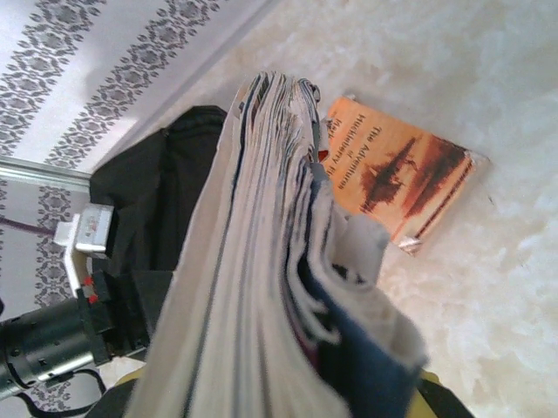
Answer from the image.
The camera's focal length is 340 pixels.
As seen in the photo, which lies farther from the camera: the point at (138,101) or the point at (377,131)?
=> The point at (138,101)
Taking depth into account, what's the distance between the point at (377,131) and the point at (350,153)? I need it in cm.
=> 3.5 centimetres
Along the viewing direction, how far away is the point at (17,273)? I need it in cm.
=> 73.6 centimetres
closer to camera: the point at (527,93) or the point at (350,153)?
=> The point at (527,93)
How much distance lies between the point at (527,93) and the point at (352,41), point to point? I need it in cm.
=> 20.3 centimetres
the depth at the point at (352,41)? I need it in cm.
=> 41.0 centimetres
